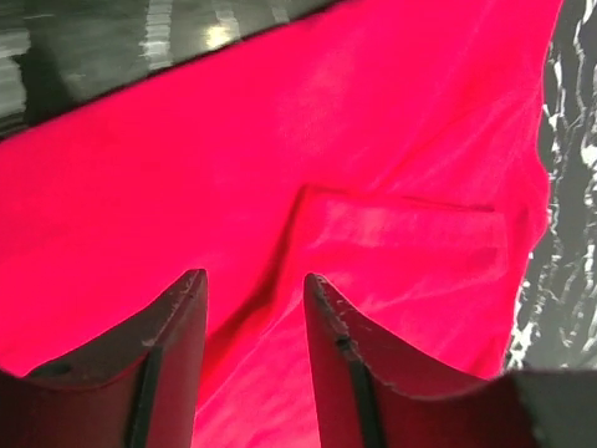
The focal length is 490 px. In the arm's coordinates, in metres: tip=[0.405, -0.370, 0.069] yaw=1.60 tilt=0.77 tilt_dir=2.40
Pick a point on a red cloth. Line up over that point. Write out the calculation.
Red cloth: pixel (352, 147)
Going straight down, the gripper lands at: (189, 237)
Offset right in the image ≈ 0.079 m
Offset up in the image ≈ 0.028 m
Image right, in the arm's axes = (cos(yaw), sin(yaw)) = (cos(1.60), sin(1.60)) = (-0.029, 1.000)
Image up, in the arm's axes = (-sin(yaw), cos(yaw)) = (-1.000, -0.029)
Move = offset right · image right + offset up · image up = 0.079 · (-0.029, 1.000) + 0.028 · (-1.000, -0.029) = (-0.030, 0.078) m
Target = tip + move = (0.405, -0.370) + (-0.030, 0.078) = (0.375, -0.292) m
Length of the move = √((-0.030)² + 0.078²) = 0.084 m
Lined up to begin with (within 0.02 m)? 0.084 ≥ 0.02, so no
